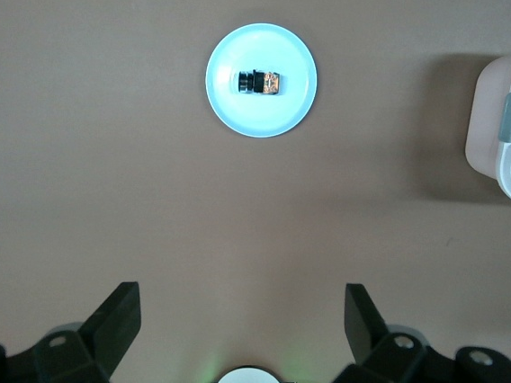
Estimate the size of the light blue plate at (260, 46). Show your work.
True span ≈ 18.6 cm
Edges: (221, 120), (301, 40)
Span in pixels = sqrt((301 - 221)^2 + (120 - 40)^2) = 113 px
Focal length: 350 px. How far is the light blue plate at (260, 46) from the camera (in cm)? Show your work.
Distance = focal length * true span / span in pixels = 350 * 18.6 / 113 = 57.6 cm
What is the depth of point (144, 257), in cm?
66.6
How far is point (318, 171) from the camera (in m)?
0.626
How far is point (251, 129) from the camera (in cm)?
60.3
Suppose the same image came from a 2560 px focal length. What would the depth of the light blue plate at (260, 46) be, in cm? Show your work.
Distance = focal length * true span / span in pixels = 2560 * 18.6 / 113 = 421.4 cm
